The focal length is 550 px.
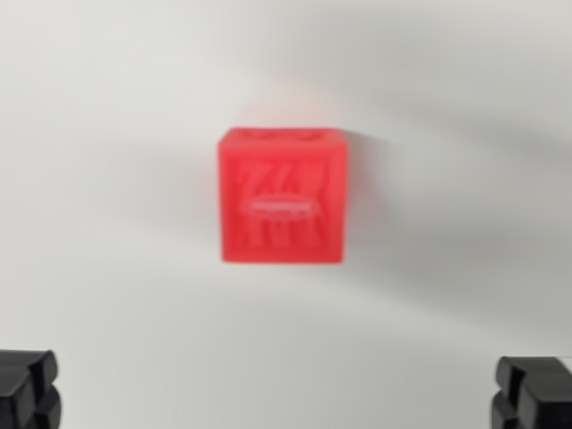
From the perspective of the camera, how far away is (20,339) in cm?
30.5

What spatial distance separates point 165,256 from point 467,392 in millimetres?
187

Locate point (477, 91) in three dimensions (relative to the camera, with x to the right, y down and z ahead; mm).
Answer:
(92, -59, 266)

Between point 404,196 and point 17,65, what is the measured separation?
198 mm

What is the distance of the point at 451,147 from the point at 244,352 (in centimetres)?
15.6

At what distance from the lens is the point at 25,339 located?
305mm

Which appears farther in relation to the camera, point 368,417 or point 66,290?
point 368,417

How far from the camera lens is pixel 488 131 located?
27.1 cm

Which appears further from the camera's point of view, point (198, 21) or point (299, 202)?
point (198, 21)

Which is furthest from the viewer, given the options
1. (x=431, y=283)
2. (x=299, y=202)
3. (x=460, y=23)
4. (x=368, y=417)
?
(x=368, y=417)

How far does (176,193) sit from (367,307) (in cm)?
11.9

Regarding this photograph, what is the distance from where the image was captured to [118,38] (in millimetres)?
260

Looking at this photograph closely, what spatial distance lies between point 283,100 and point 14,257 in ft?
0.536

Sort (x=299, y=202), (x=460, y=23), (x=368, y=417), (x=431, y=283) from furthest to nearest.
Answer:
1. (x=368, y=417)
2. (x=431, y=283)
3. (x=460, y=23)
4. (x=299, y=202)

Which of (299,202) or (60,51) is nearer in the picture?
(299,202)

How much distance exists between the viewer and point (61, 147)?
0.275m

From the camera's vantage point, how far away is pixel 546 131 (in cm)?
27.2

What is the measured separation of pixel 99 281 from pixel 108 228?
0.031 meters

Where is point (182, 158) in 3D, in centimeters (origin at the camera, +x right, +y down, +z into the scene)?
(-5.2, -2.8, 27.6)

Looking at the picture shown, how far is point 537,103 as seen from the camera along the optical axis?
0.878ft

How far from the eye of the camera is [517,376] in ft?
0.331

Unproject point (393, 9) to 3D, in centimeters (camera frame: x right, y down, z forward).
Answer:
(5.0, -9.5, 25.6)

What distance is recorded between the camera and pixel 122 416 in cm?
31.8
